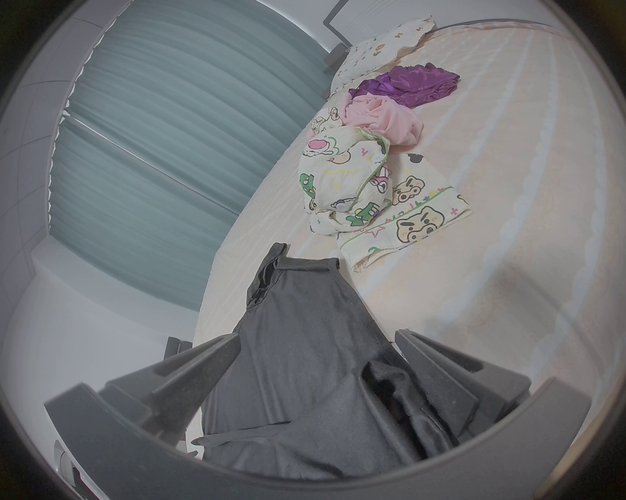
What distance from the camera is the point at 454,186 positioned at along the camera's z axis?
0.470 ft

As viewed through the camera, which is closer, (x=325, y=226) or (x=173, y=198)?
(x=325, y=226)

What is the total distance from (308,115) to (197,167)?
105.1 cm

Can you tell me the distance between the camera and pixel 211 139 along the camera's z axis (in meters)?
1.115

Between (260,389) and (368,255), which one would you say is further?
(260,389)

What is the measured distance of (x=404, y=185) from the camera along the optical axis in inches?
7.69

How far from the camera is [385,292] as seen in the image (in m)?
0.160

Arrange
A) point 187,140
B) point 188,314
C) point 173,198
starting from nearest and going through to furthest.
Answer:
point 187,140, point 173,198, point 188,314

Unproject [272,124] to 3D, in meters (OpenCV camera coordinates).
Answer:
(-0.339, -1.044, 1.204)

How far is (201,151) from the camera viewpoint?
114.4 centimetres

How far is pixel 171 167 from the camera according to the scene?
3.674 ft

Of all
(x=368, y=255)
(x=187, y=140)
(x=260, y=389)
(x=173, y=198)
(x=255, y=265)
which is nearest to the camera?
(x=368, y=255)

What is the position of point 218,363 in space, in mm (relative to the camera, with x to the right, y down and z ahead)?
(-45, 54, 65)

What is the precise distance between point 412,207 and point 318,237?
0.157m

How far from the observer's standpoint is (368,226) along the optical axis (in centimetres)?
21.2

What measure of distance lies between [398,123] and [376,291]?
0.725ft

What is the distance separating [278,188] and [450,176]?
616 mm

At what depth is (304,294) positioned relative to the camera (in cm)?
24.4

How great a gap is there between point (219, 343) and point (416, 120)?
1.182 feet

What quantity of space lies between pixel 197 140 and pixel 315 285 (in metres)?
1.593

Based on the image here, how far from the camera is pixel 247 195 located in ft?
4.844

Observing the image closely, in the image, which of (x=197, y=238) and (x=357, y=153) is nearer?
(x=357, y=153)

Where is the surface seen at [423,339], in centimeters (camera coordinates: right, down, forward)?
(5.7, 4.6, 7.2)
